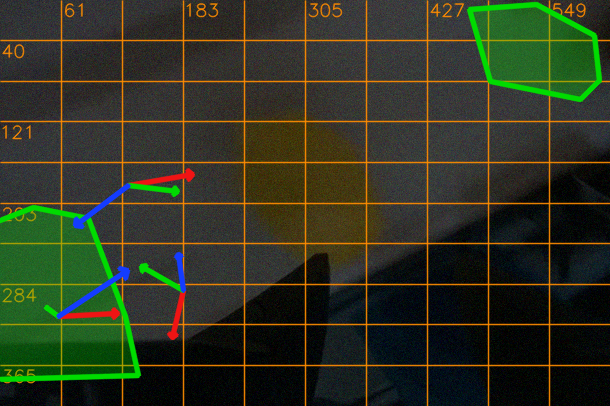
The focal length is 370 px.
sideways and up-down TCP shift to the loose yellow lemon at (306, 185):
1.1 inches left / 0.8 inches up
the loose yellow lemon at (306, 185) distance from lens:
4.7 inches
